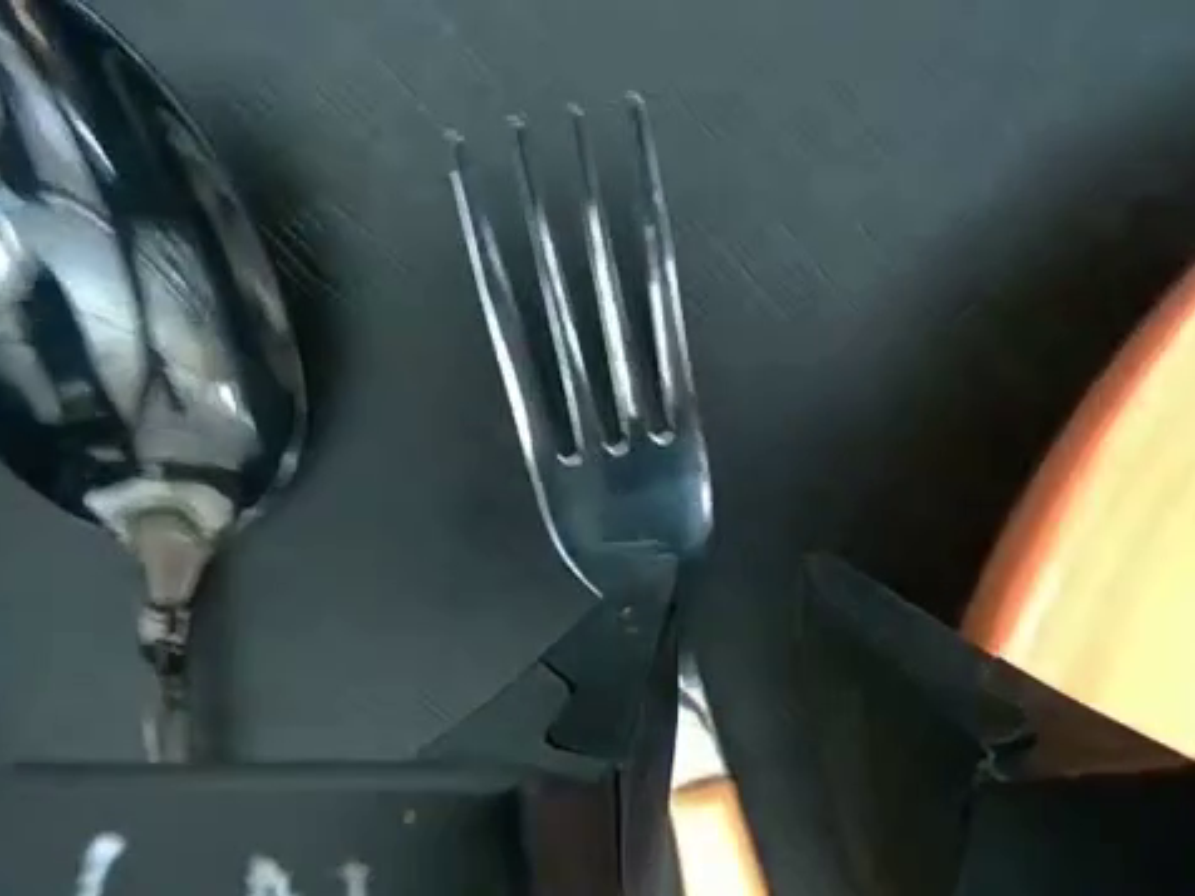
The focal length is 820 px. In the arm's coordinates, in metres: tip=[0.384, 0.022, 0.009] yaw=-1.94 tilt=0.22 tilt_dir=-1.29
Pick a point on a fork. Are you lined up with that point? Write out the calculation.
Fork: at (633, 503)
Going straight down, the gripper lands at: (719, 572)
Offset right in the image ~ -0.012 m
Offset up in the image ~ 0.011 m
Image right, in the arm's axes = (cos(yaw), sin(yaw)) = (cos(-1.94), sin(-1.94)) = (-0.361, -0.933)
Image up, in the arm's axes = (-sin(yaw), cos(yaw)) = (0.933, -0.361)
Move = offset right * image right + offset up * image up = -0.012 * (-0.361, -0.933) + 0.011 * (0.933, -0.361) = (0.015, 0.007) m
New position = tip + move = (0.384, 0.022) + (0.015, 0.007) = (0.399, 0.029) m
Distance to move = sqrt(0.015**2 + 0.007**2) = 0.017 m
Lined up (within 0.02 m)? 0.017 < 0.02, so yes
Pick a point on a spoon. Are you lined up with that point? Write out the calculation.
Spoon: at (106, 327)
Going straight down, the gripper lands at: (719, 572)
Offset right in the image ~ -0.074 m
Offset up in the image ~ 0.038 m
Image right, in the arm's axes = (cos(yaw), sin(yaw)) = (cos(-1.94), sin(-1.94)) = (-0.361, -0.933)
Image up, in the arm's axes = (-sin(yaw), cos(yaw)) = (0.933, -0.361)
Move = offset right * image right + offset up * image up = -0.074 * (-0.361, -0.933) + 0.038 * (0.933, -0.361) = (0.062, 0.055) m
New position = tip + move = (0.384, 0.022) + (0.062, 0.055) = (0.446, 0.077) m
Distance to move = sqrt(0.062**2 + 0.055**2) = 0.083 m
Lined up (within 0.02 m)? 0.083 >= 0.02, so no
